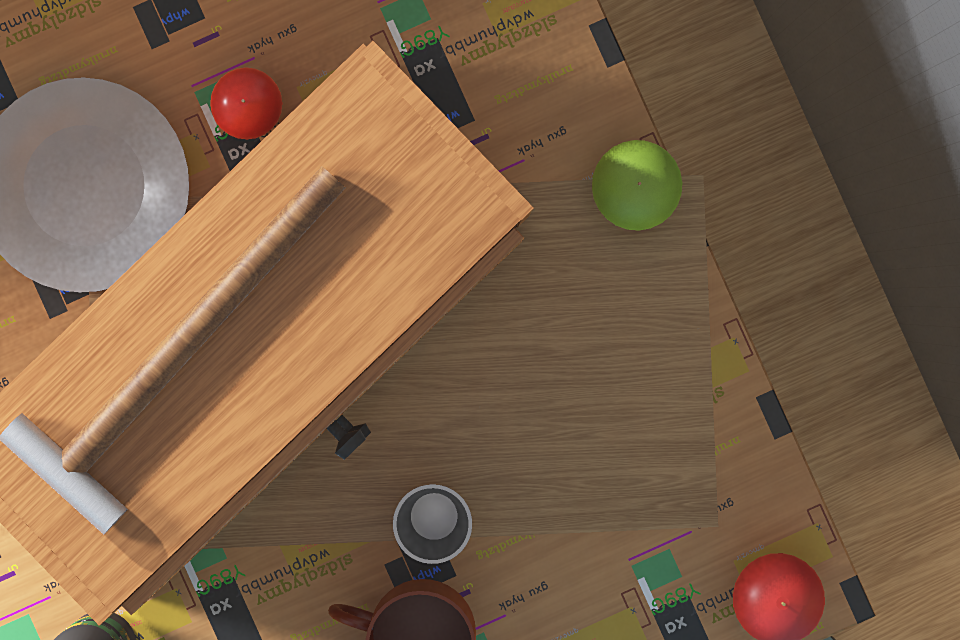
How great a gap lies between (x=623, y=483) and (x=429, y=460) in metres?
0.167

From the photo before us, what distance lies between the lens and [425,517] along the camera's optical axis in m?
2.642

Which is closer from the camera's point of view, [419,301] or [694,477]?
[419,301]

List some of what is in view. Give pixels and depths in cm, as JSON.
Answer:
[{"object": "hammer", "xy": [163, 363], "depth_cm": 236.8}, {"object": "mug", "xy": [413, 614], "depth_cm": 264.4}]

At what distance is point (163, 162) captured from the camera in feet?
8.635

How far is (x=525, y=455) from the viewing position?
104.18 inches

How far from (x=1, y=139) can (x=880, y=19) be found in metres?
0.778

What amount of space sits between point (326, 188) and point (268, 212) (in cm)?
5.6

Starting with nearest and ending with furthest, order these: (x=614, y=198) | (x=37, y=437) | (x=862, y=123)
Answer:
(x=37, y=437), (x=614, y=198), (x=862, y=123)

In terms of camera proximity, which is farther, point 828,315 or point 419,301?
point 828,315

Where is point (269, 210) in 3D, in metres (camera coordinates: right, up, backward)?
(-0.163, 0.085, -2.393)

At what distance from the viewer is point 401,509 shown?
256.6cm

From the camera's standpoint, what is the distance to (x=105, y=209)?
2641 mm

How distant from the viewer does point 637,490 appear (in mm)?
2646

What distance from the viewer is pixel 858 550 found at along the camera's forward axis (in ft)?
11.604

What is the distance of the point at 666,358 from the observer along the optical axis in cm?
264.6

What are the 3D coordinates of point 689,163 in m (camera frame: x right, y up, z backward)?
(0.240, 0.179, -3.534)

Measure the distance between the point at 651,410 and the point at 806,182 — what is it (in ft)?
3.104
